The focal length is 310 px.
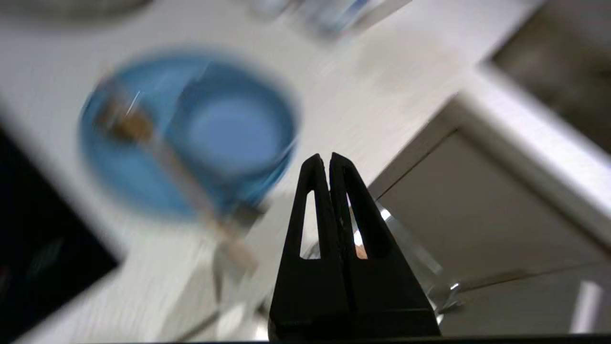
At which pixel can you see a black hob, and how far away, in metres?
(38, 248), 0.243 metres

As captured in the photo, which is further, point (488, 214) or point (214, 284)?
point (488, 214)

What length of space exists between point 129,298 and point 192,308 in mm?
50

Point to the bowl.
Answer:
[234,129]

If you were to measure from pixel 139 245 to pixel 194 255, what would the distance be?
46 mm

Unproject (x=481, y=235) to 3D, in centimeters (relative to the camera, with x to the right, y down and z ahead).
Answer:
(39.4, 12.7, 67.9)

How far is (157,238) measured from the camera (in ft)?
0.886

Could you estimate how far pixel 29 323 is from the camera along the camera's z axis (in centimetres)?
22.0

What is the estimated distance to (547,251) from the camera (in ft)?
1.899

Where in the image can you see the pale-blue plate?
(120,158)

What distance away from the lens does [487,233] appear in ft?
2.180

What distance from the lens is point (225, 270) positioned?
0.889 ft

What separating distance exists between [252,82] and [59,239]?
238 mm

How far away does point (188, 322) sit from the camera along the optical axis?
24.6 cm

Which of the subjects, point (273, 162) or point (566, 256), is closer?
point (273, 162)

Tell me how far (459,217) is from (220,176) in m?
0.589

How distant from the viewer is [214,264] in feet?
0.891

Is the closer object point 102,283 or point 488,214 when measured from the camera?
point 102,283

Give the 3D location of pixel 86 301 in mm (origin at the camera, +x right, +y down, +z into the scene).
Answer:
(-169, 95, 238)

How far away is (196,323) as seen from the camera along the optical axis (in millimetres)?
247
